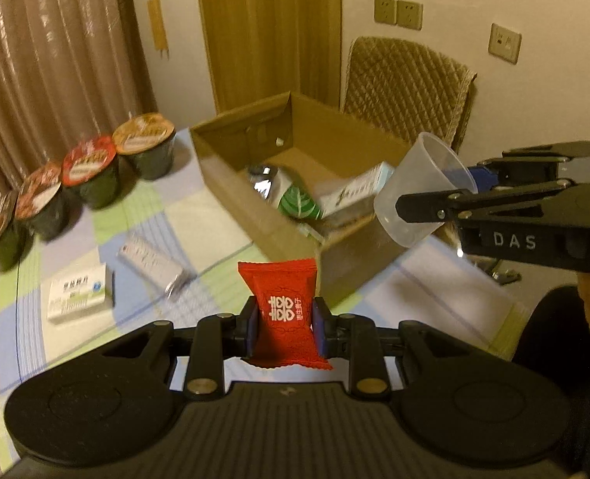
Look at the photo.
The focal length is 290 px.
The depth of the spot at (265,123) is 516 mm.
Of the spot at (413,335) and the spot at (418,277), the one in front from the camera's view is the spot at (413,335).
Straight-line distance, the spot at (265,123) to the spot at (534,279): 921 mm.
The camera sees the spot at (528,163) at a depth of 136 mm.
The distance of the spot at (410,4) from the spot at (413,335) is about 914 mm.
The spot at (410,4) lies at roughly 578 mm from the camera.
